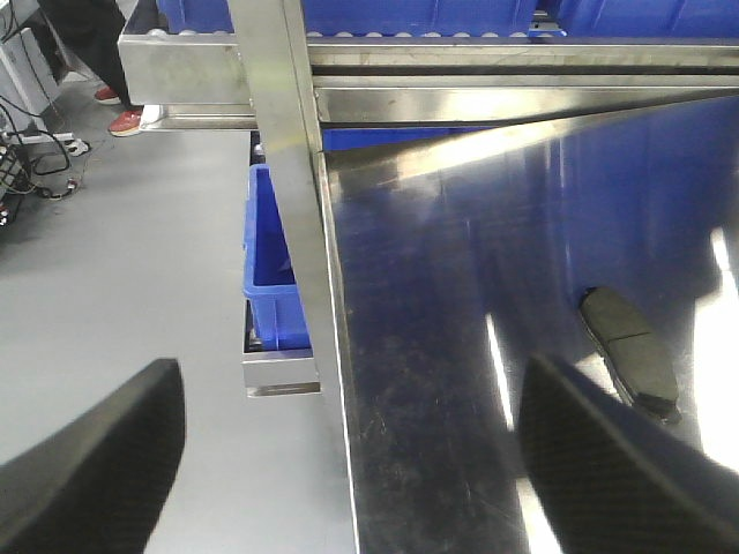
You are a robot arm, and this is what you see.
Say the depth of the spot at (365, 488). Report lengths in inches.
About 13.4 in
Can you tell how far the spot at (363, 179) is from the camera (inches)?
About 23.0 in
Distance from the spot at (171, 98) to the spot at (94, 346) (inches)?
About 41.9 in
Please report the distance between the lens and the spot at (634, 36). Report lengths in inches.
About 27.0 in
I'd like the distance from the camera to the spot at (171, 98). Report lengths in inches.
About 24.3 in
